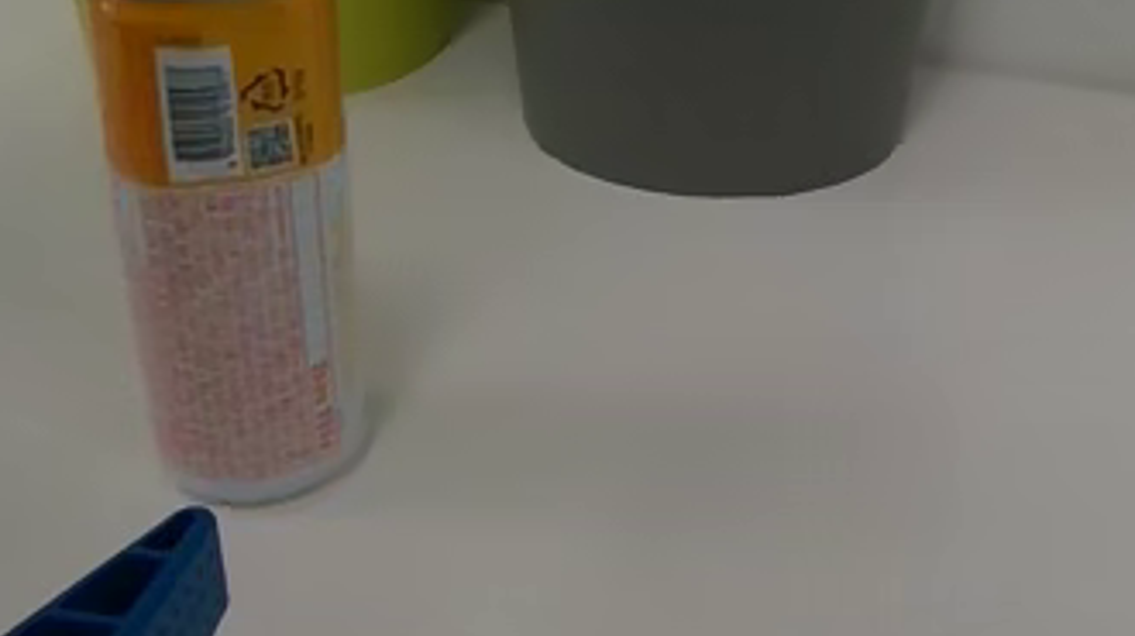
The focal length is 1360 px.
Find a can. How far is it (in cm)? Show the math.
Position in the image: (218, 84)
Edges: (117, 225), (349, 196)
Size in the image = √((349 - 117)² + (225 - 196)²) = 234 px
True size ≈ 5.1 cm
Distance from the camera = focal length · true size / size in the image = 1360 · 5.1 / 234 = 29.6 cm
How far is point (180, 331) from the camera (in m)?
0.306
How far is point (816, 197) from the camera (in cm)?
50.3
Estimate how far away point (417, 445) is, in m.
0.357
